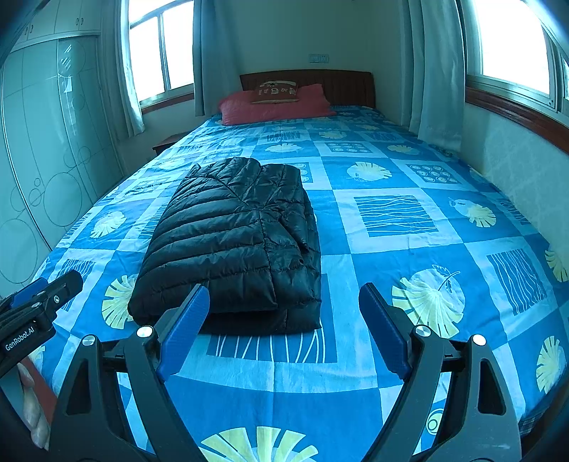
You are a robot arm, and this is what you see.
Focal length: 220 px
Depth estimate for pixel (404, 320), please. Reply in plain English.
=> It's about 77 mm away.
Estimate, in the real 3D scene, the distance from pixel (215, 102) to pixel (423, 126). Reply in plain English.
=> It's about 1650 mm.
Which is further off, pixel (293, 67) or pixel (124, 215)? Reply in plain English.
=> Pixel (293, 67) is more distant.
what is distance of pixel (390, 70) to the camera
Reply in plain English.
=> The camera is 1086 mm from pixel (390, 70).
